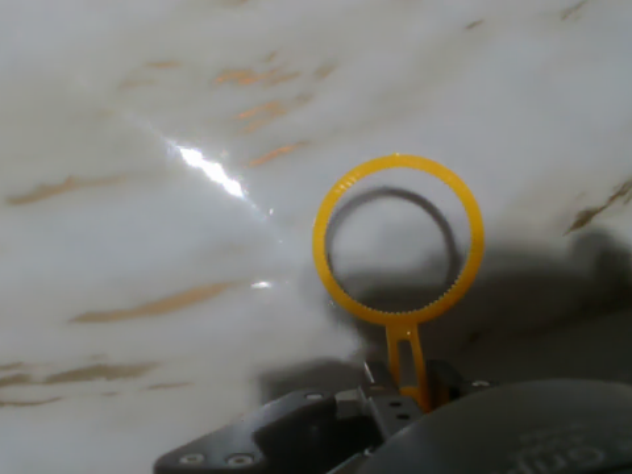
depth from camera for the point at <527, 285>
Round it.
0.28 metres
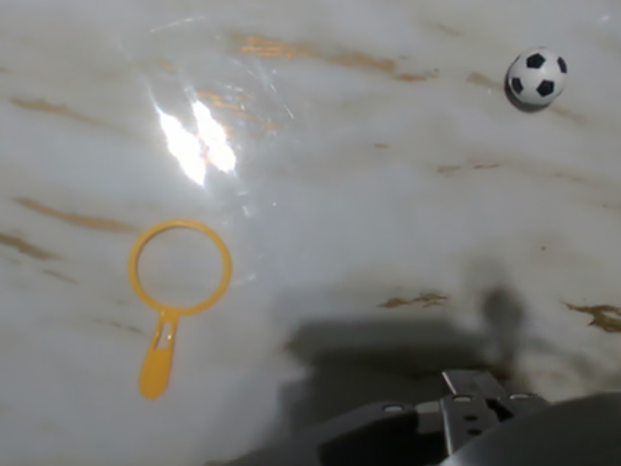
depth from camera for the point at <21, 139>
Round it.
0.40 metres
